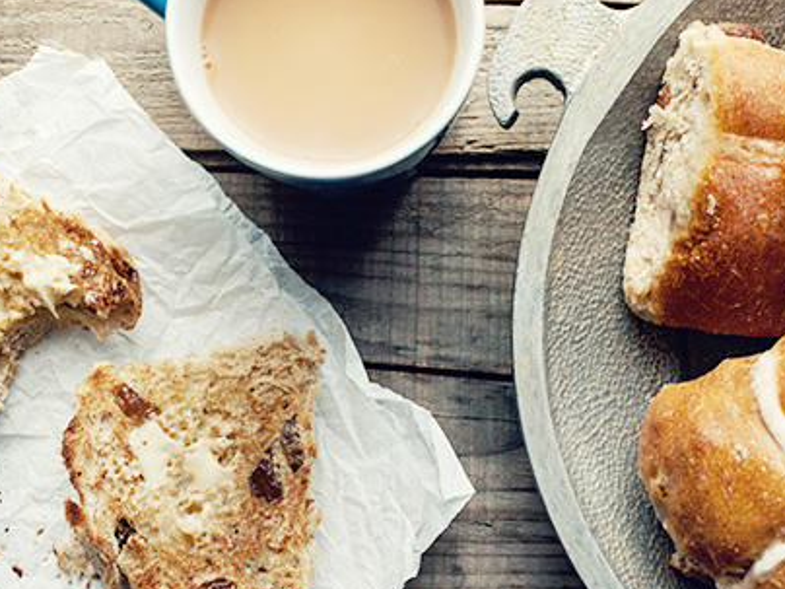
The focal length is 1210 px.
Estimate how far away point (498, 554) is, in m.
0.387
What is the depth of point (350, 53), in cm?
33.2
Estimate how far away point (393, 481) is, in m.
0.382
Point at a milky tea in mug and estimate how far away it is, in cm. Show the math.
Location: (329, 37)
Edges: (201, 41), (455, 34)
Size in the image = √((455 - 201)² + (41 - 34)²) = 254 px
Real size ≈ 7.0 cm
Depth = focal length · real size / size in the image = 1210 · 7.0 / 254 = 33.3 cm
